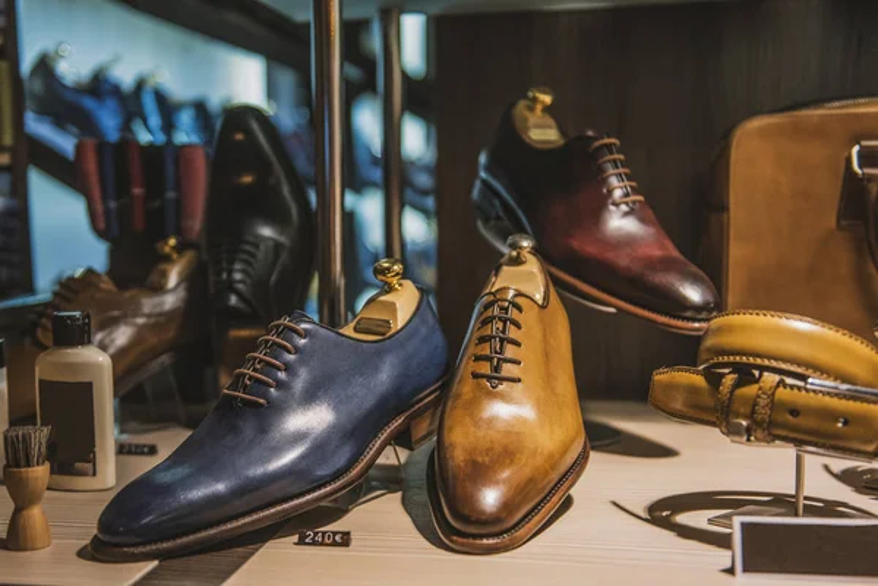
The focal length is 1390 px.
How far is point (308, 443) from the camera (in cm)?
92.0
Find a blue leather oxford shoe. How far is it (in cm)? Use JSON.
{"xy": [290, 429], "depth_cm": 92.0}
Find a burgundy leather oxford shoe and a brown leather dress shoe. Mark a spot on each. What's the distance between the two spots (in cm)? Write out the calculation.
Burgundy leather oxford shoe: pixel (587, 219), depth: about 111.8 cm
Brown leather dress shoe: pixel (509, 416), depth: about 92.6 cm
Difference in the image plane: about 15.9 cm
Depth difference = 111.8 - 92.6 = 19.2 cm
Total distance = sqrt(difference in the image plane^2 + depth difference^2) = sqrt(15.9^2 + 19.2^2) = 24.9 cm
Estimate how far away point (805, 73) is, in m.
1.321
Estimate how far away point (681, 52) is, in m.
1.339
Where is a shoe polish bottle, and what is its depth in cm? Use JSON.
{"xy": [76, 406], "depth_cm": 100.1}
